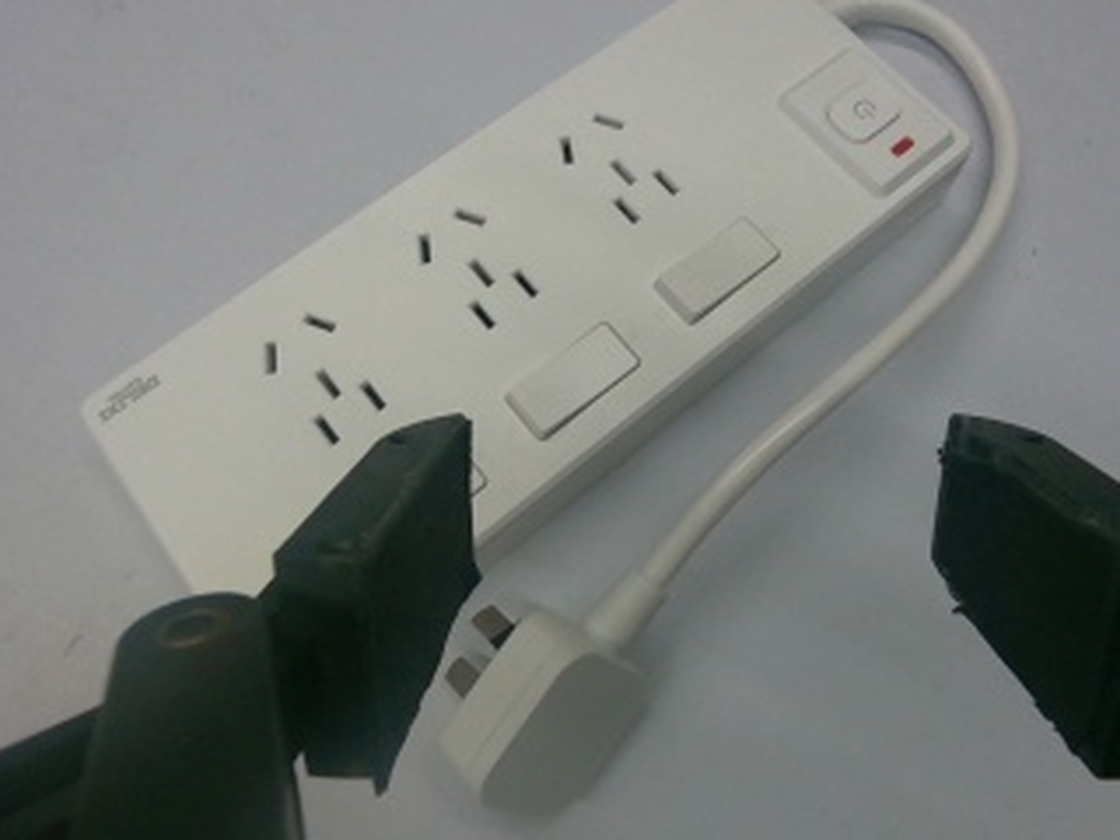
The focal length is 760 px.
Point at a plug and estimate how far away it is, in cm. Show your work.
Position in the image: (558, 691)
Endpoints: (474, 789), (581, 629)
Apparent size = √((581 − 474)² + (789 − 629)²) = 192 px
Physical size ≈ 3.4 cm
Distance = focal length × physical size / apparent size = 760 × 3.4 / 192 = 13.5 cm
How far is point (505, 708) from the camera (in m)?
0.144
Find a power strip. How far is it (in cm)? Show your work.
Position in the image: (547, 288)
Endpoints: (172, 557), (887, 71)
Apparent size = √((887 − 172)² + (557 − 71)²) = 865 px
Physical size ≈ 20.7 cm
Distance = focal length × physical size / apparent size = 760 × 20.7 / 865 = 18.2 cm
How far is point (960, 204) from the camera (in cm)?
21.4
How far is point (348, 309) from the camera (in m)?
0.180
